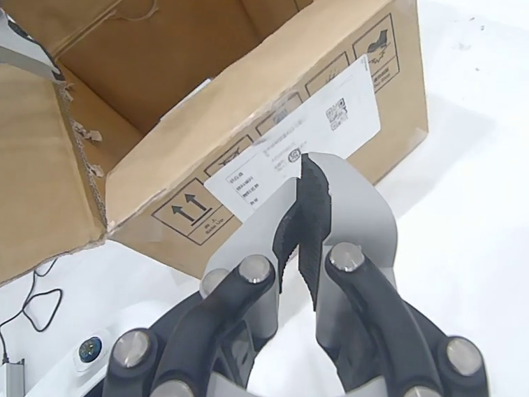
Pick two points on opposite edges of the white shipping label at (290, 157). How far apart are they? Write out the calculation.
True span ≈ 12.6 cm
Edge pixels: (227, 208), (373, 91)
Span in pixels = √((373 − 227)² + (208 − 91)²) = 187 px
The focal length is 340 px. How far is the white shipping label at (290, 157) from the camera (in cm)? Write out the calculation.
Distance from the camera = focal length × true span ÷ span in pixels = 340 × 12.6 ÷ 187 = 22.9 cm
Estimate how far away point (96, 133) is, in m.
0.275
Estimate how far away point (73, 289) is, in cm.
119.6
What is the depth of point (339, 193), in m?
0.101
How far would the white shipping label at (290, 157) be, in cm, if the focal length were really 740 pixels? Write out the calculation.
Distance from the camera = focal length × true span ÷ span in pixels = 740 × 12.6 ÷ 187 = 49.9 cm
